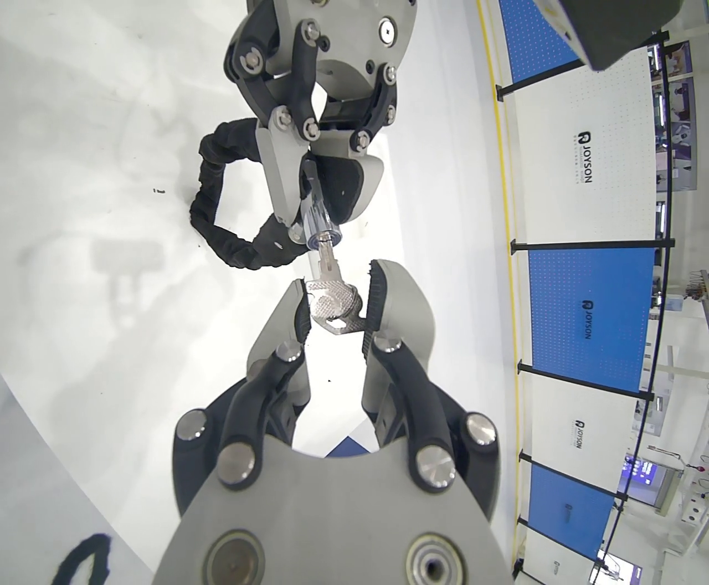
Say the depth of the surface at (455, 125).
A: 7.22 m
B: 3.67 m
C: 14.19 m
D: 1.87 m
D
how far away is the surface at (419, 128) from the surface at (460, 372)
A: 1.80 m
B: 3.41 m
A
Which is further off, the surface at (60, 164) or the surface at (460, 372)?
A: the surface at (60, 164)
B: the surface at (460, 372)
B
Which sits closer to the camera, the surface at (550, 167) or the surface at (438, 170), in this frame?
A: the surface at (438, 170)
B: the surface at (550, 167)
A
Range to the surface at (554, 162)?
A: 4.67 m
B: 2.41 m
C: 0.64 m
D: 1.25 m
B
